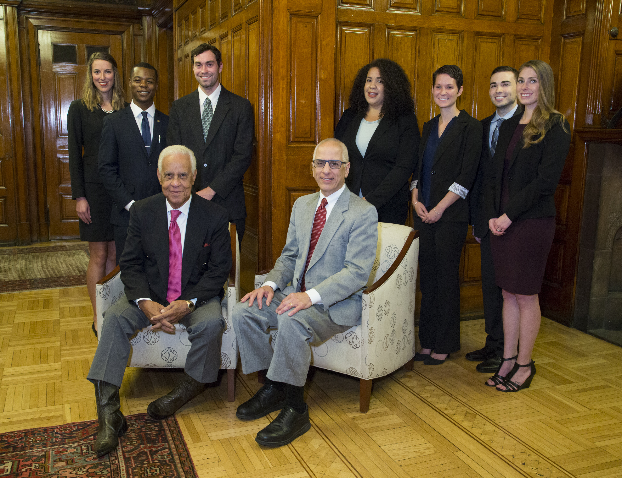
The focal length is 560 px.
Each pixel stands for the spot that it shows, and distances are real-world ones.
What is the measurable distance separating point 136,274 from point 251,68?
6.09 feet

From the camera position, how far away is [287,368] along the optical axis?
2.52 metres

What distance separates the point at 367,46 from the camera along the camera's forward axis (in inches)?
152

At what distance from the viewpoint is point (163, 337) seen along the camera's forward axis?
280cm

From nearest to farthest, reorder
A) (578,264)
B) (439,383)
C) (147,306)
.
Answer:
1. (147,306)
2. (439,383)
3. (578,264)

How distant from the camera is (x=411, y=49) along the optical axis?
3969mm

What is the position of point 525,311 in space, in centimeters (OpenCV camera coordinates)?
(116, 39, 303)

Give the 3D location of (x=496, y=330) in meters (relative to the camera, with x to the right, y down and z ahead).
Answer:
(1.15, 0.57, 3.48)

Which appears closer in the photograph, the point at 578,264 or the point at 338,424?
the point at 338,424

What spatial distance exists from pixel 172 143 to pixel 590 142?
2942 mm

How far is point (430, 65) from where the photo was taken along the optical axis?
4023 millimetres

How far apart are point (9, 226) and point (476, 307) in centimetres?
576

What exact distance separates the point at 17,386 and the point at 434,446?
221cm

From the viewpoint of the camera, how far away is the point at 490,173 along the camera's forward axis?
128 inches

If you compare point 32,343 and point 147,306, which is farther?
point 32,343

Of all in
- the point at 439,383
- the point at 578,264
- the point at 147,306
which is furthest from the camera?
the point at 578,264

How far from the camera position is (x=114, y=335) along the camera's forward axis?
2.58m

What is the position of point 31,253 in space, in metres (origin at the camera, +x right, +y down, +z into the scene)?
(-3.30, 0.17, 6.61)

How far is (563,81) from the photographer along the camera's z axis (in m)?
4.22

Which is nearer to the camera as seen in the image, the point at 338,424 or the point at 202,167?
the point at 338,424

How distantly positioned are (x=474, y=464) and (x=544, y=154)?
156 centimetres

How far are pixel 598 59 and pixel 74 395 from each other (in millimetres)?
4018

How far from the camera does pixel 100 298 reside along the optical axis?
2.75 m
